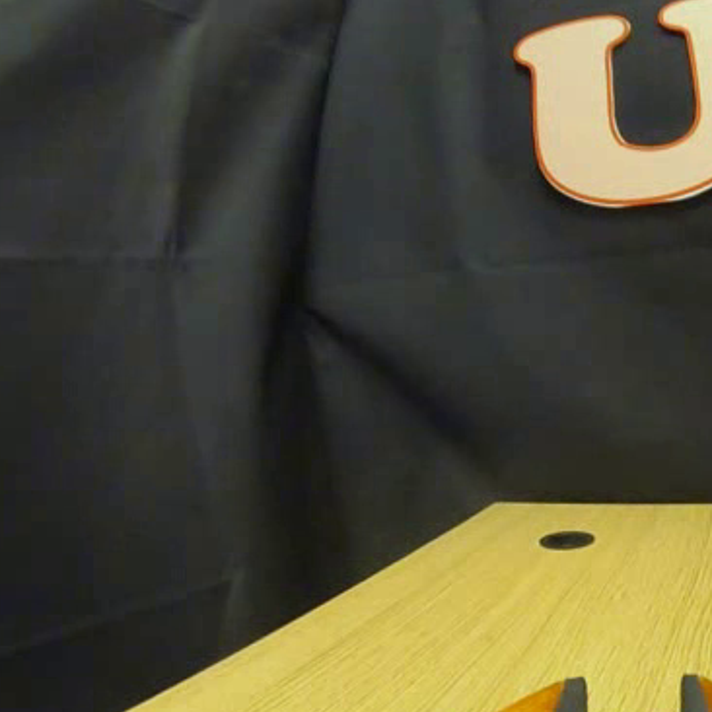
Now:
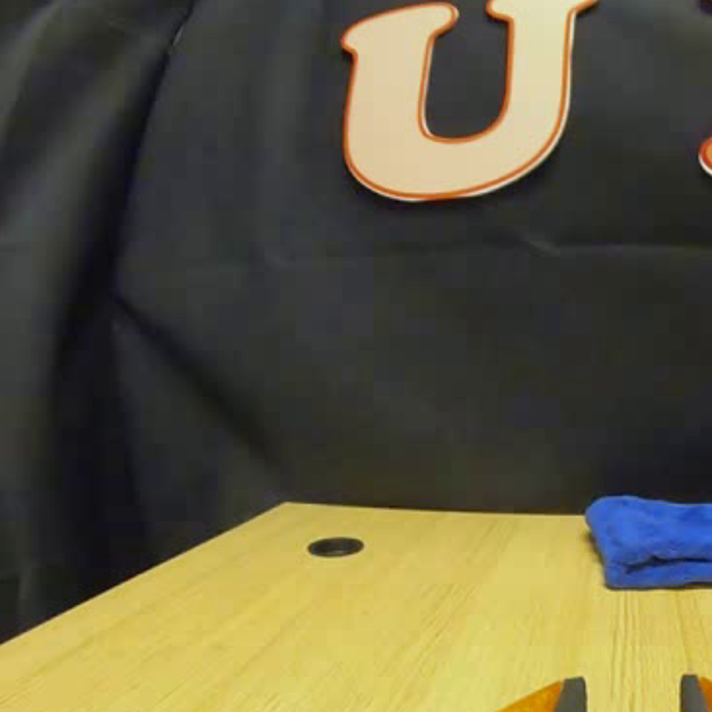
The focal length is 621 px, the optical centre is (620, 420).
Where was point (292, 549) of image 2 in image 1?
[523, 544]
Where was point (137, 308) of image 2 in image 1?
[331, 317]
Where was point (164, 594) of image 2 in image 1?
[406, 590]
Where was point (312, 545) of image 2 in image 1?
[542, 540]
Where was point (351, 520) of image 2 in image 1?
[571, 515]
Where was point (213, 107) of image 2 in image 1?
[388, 122]
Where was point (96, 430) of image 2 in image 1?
[298, 436]
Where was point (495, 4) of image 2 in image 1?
[666, 16]
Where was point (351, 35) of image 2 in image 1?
[522, 49]
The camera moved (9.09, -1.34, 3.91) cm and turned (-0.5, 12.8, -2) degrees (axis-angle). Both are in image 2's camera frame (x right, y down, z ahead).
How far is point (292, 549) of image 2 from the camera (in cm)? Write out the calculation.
Match in image 1: (523, 544)
Lens distortion: too large to triangulate
Depth by eye ~ 56.5 cm
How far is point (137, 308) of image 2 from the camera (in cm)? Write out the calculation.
Match in image 1: (331, 317)
Lens distortion: too large to triangulate
Depth by eye ~ 64.3 cm
